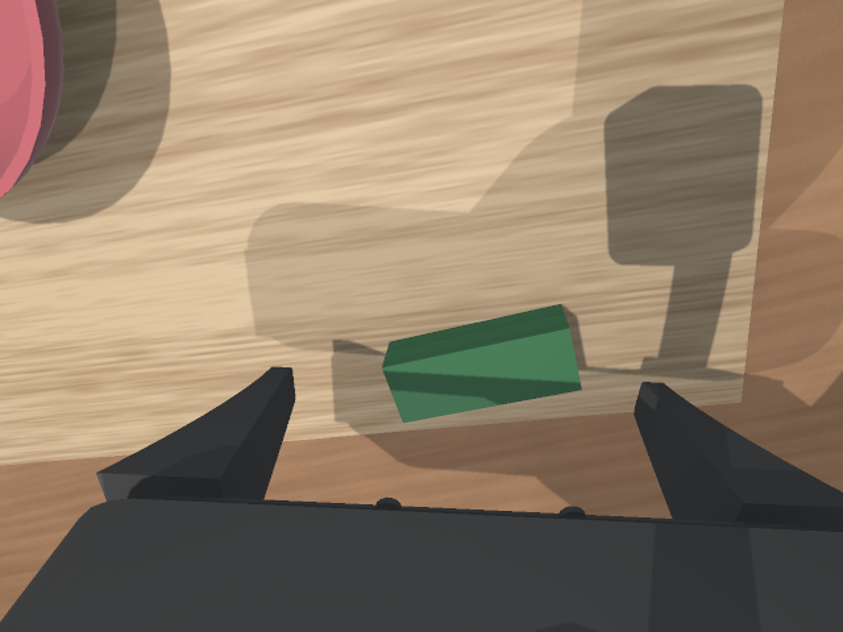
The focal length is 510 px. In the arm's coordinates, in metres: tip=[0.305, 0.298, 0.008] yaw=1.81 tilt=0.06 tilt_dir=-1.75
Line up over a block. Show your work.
Block: pixel (482, 365)
Where the gripper would land: (465, 369)
Offset right in the picture: about 0.006 m
Offset up in the picture: about 0.002 m
Picture right, in the arm's axes = (cos(yaw), sin(yaw)) = (cos(1.81), sin(1.81)) = (-0.237, 0.972)
Picture up, in the arm's axes = (-sin(yaw), cos(yaw)) = (-0.972, -0.237)
Move = offset right * picture right + offset up * picture up = 0.006 * (-0.237, 0.972) + 0.002 * (-0.972, -0.237) = (-0.003, 0.005) m
New position = tip + move = (0.305, 0.298) + (-0.003, 0.005) = (0.302, 0.303) m
Length of the move = sqrt((-0.003)^2 + 0.005^2) = 0.006 m
Lined up before the move (within 0.02 m)? 0.006 < 0.02, so yes
